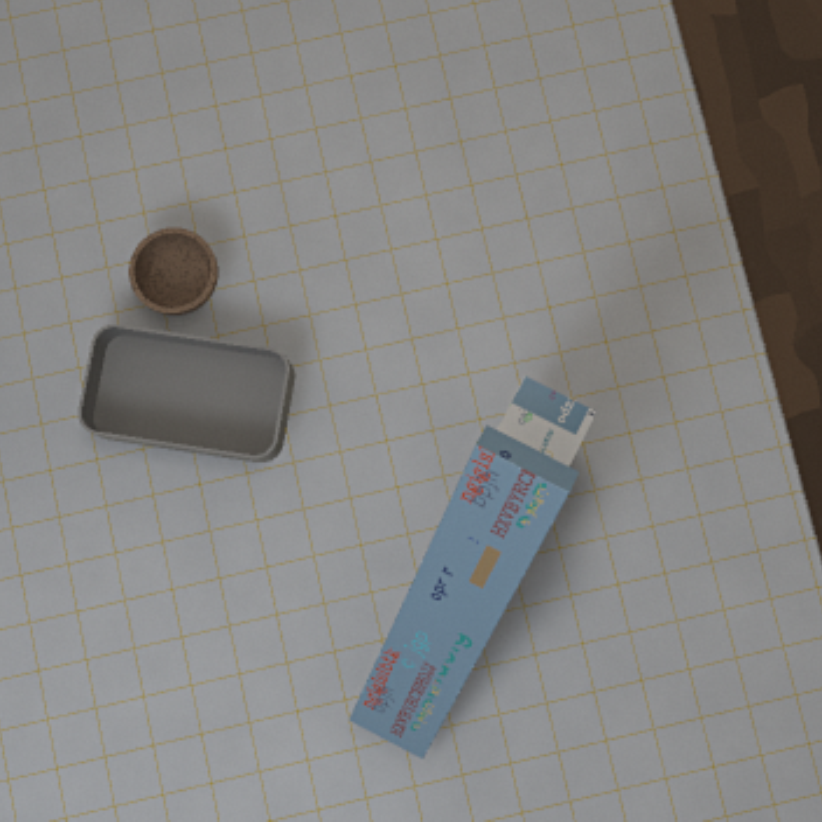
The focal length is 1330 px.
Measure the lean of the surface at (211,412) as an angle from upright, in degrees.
90
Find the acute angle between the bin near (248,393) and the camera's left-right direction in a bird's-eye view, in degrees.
9
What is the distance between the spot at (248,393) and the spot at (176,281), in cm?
8.7
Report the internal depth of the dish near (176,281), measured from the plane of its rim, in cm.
2.0
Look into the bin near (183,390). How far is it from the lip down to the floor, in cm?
2.6
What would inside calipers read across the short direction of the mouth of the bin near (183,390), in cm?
6.6
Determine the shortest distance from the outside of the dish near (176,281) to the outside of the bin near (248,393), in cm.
1.2
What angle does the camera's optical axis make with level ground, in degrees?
82
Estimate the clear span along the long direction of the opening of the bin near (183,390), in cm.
12.1
